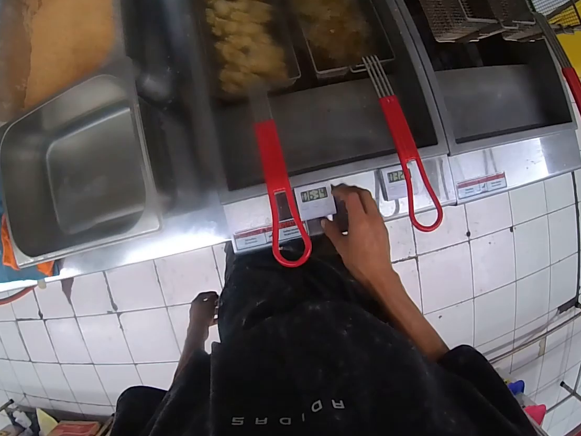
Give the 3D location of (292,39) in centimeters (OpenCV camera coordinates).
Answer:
(1.0, -36.5, 58.6)

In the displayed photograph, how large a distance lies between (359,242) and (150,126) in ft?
1.398

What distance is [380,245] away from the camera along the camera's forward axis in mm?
415

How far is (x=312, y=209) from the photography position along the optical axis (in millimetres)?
499

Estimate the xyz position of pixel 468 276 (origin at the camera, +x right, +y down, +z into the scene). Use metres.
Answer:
(0.901, 0.292, 1.422)

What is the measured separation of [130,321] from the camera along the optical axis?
145.2 cm

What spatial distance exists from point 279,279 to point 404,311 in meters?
0.204

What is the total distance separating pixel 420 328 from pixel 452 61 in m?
0.695

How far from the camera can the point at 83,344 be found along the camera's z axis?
1437mm

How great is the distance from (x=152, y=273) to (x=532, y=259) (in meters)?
2.010

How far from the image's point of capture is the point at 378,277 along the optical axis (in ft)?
1.345

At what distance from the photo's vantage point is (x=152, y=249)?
543mm

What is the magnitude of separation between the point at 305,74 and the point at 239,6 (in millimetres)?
225

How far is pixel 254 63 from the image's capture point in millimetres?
599

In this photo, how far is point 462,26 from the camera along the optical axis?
0.417m

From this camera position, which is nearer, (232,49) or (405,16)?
(405,16)

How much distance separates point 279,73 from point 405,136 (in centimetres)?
29.8

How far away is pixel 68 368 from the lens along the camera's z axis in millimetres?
1437

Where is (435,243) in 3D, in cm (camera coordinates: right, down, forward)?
(68.6, 11.8, 140.4)
